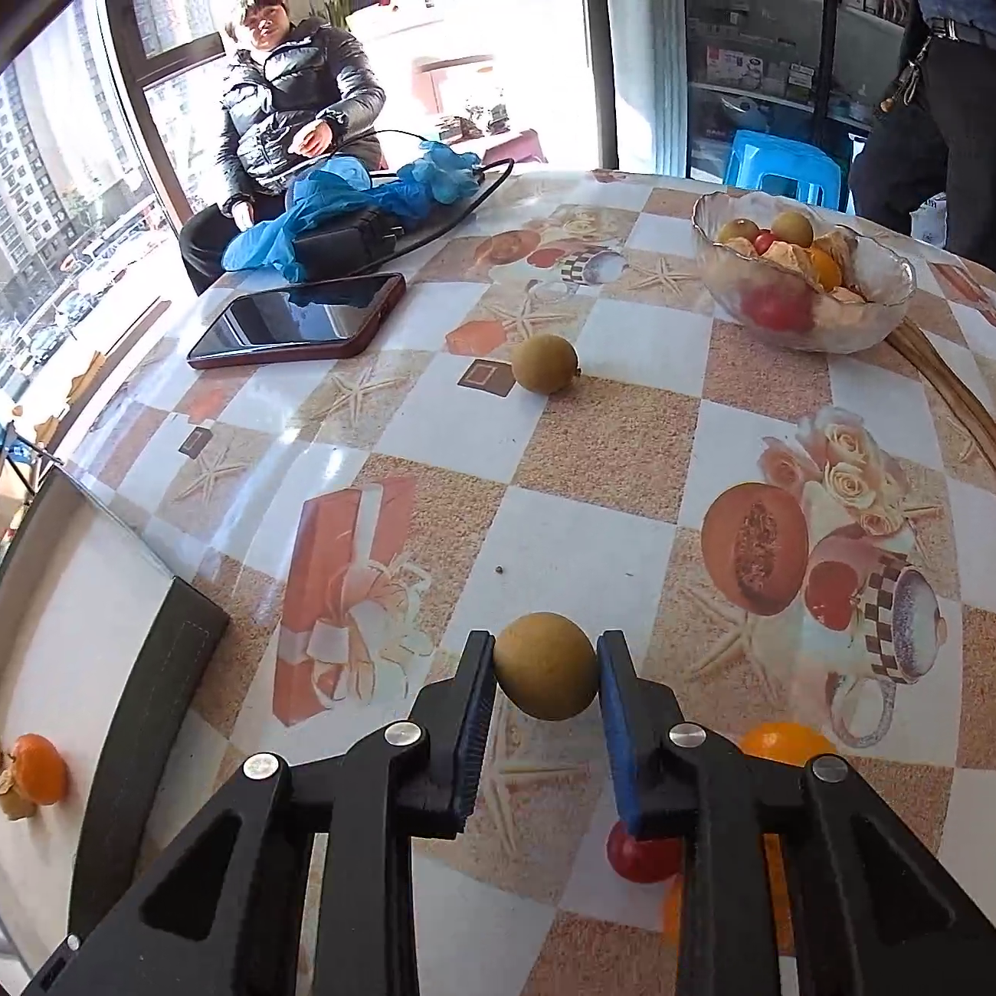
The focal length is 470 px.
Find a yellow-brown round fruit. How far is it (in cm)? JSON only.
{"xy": [543, 655], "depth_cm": 10.8}
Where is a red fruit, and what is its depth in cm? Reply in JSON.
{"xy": [641, 863], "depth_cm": 9.5}
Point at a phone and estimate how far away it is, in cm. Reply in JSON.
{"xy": [331, 319], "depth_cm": 24.2}
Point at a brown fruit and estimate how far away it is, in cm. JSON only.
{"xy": [791, 226], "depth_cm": 19.6}
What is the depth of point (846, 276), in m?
0.20
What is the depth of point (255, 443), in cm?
20.6
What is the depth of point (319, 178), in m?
0.24
